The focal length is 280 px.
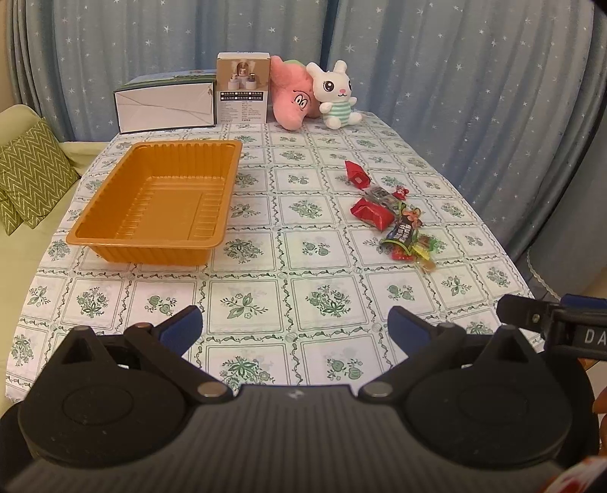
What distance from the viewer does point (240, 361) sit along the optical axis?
27.9 centimetres

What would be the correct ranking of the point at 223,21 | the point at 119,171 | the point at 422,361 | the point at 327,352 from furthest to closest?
1. the point at 223,21
2. the point at 119,171
3. the point at 327,352
4. the point at 422,361

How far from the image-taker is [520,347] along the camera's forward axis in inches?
2.54

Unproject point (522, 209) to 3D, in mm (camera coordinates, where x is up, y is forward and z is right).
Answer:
(152, 1030, 1067)

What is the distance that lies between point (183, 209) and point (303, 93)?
476mm

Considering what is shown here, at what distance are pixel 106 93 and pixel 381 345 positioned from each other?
136.9 centimetres

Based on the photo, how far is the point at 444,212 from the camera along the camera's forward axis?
1.694 ft

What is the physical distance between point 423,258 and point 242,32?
3.013ft

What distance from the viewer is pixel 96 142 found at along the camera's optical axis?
3.209ft

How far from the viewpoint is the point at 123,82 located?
0.881 meters

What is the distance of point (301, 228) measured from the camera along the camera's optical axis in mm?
437

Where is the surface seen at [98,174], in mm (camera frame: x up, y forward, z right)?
(143, 487, -425)

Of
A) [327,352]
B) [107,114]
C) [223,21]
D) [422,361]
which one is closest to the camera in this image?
[422,361]

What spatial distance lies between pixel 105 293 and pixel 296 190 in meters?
0.358

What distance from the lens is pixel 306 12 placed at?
668mm

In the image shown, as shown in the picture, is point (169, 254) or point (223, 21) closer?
point (169, 254)

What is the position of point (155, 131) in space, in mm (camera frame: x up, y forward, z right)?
(292, 647, -377)

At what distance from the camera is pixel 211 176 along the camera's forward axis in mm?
510

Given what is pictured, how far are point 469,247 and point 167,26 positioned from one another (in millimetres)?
1143

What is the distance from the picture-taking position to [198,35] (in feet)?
2.589

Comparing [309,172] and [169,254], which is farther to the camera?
[309,172]

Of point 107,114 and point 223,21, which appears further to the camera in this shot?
point 107,114

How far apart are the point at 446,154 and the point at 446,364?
116.9cm
